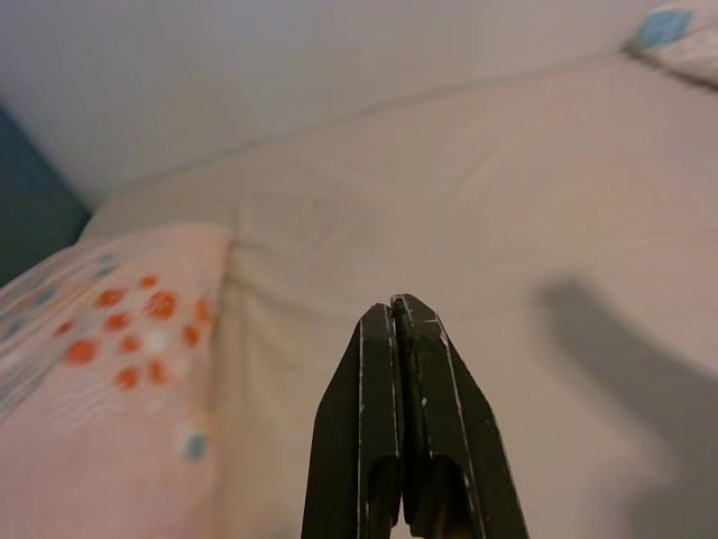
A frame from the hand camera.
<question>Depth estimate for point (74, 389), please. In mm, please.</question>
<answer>About 446 millimeters.</answer>
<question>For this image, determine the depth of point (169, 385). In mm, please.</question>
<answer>About 480 millimeters.</answer>
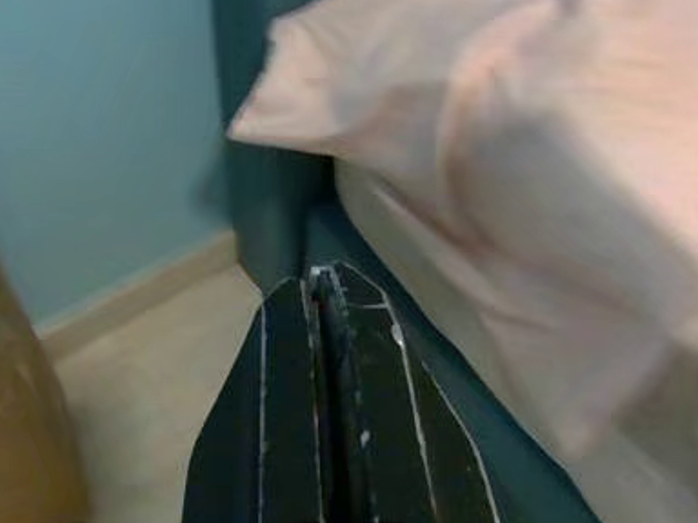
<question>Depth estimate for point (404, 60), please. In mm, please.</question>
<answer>About 549 millimeters.</answer>
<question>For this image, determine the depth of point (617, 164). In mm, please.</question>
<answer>About 464 millimeters.</answer>
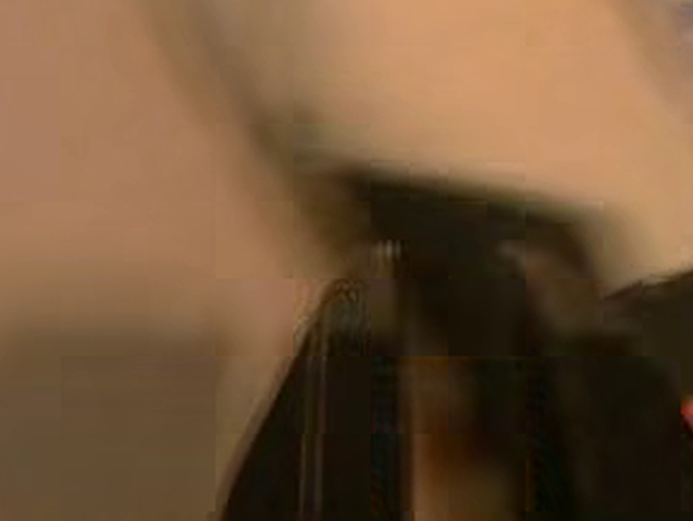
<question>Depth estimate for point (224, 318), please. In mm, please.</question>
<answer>About 235 millimeters.</answer>
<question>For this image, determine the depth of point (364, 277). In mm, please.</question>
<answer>About 100 millimeters.</answer>
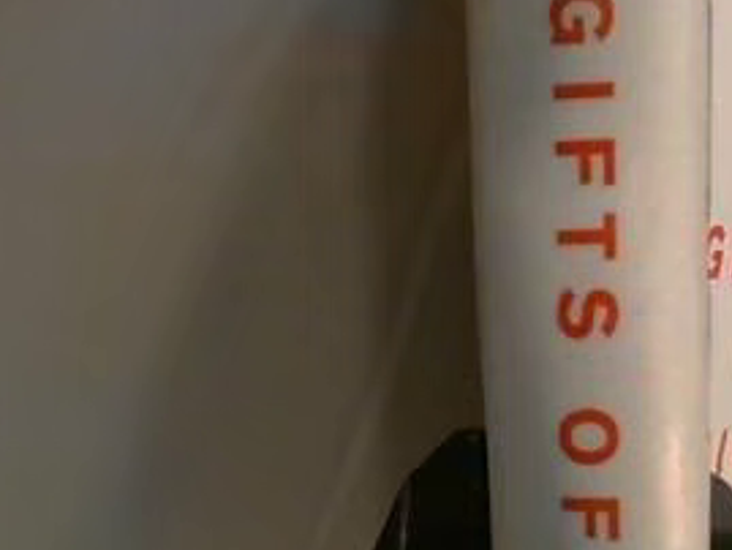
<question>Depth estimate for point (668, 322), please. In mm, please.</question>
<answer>About 63 millimeters.</answer>
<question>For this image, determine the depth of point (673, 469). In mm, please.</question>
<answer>About 62 millimeters.</answer>
